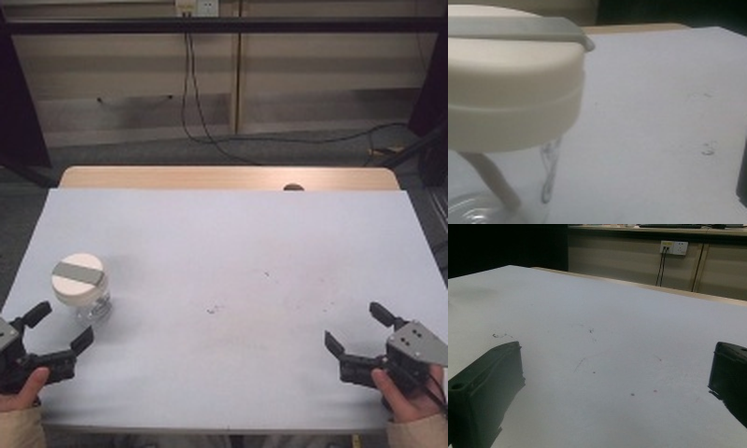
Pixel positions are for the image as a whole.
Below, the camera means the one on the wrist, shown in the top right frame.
- Find the distance between the jar at column 478, row 138 and the camera. Measure in centimetres. Roughly is fine. Reply in plain English.
- In this image, the depth of the jar at column 478, row 138 is roughly 11 cm.
- Ranking the point at column 671, row 210 and the point at column 520, row 89 by distance from the camera, which comes out farther? Reply in plain English.
- Comparing how far the point at column 671, row 210 and the point at column 520, row 89 are from the camera, the farther is the point at column 671, row 210.
- the point at column 733, row 174 or the point at column 641, row 69 nearer to camera
Reply in plain English.
- Of the point at column 733, row 174 and the point at column 641, row 69, the lower depth value goes to the point at column 733, row 174.
- What is the distance between the jar at column 478, row 138 and the point at column 500, row 0, measured point to point (centimetres)? Roughly is fine. Reply in plain English.
- Taking depth into account, the jar at column 478, row 138 and the point at column 500, row 0 are 160 cm apart.
- For this photo, is the point at column 500, row 0 or the point at column 680, row 123 closer to the camera? Reply in plain English.
- In this photo, of the point at column 500, row 0 and the point at column 680, row 123, the one closer to the camera is the point at column 680, row 123.
- What's the as-the-crow-flies distance from the point at column 520, row 89 to the point at column 617, row 35 (centimetres)? Roughly is fine. Reply in plain English.
- The 3D distance between the point at column 520, row 89 and the point at column 617, row 35 comes to 48 cm.
